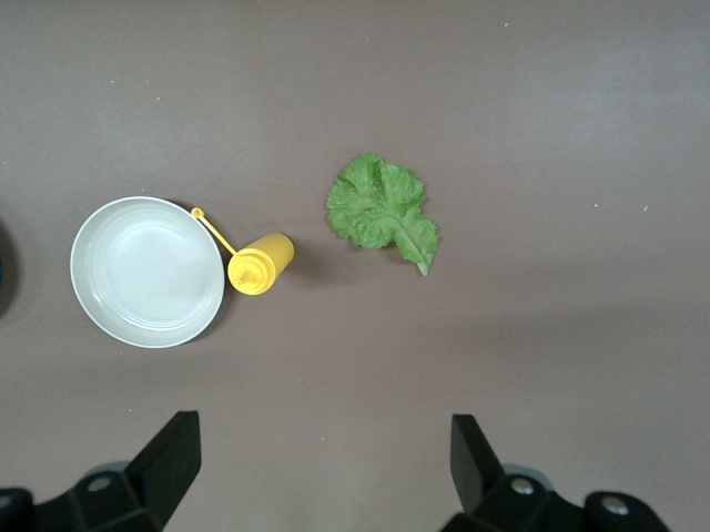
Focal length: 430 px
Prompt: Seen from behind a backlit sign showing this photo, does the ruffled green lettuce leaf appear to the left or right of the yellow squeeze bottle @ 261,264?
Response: left

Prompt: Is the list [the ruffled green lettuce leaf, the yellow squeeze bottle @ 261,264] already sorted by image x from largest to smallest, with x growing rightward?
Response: yes

